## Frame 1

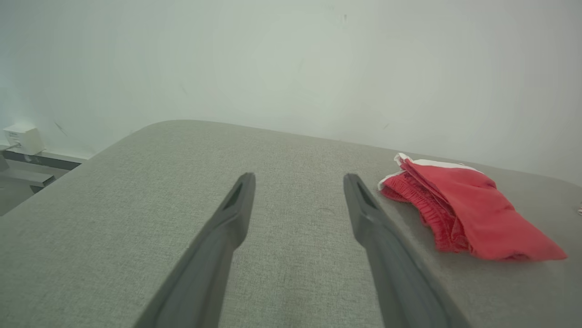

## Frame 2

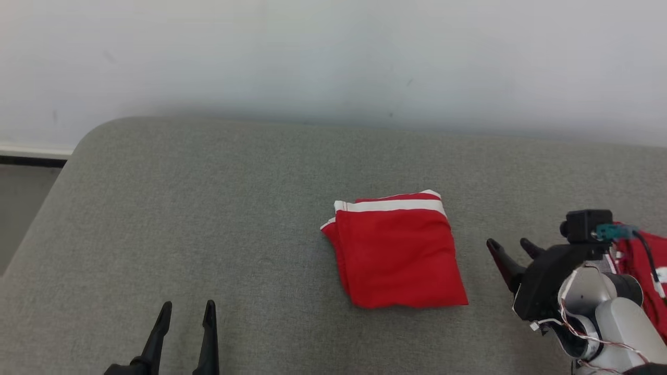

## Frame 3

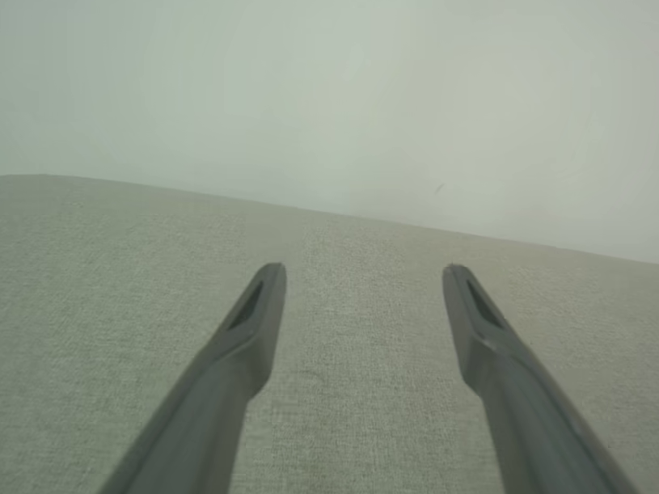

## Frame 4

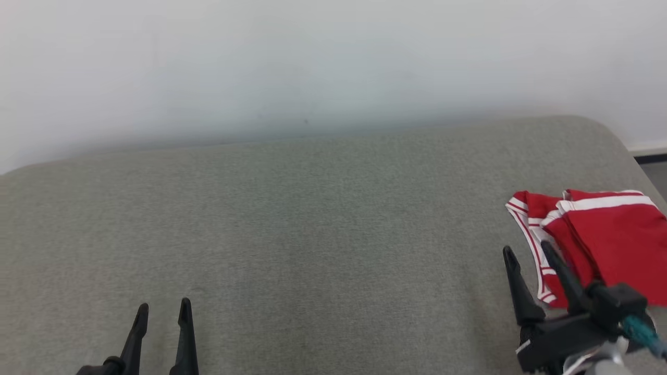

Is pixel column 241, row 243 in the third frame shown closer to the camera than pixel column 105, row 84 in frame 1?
Yes

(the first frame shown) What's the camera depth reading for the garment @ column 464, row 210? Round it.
23 cm

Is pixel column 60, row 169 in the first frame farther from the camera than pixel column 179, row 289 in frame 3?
Yes

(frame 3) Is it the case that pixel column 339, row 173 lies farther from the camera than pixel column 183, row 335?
Yes

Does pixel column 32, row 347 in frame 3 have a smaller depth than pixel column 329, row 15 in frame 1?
Yes

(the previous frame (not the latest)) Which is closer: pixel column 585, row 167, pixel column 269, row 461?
Pixel column 269, row 461

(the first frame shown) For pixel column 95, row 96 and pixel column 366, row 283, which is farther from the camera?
Pixel column 95, row 96

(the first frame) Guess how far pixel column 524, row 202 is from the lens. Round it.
34 cm

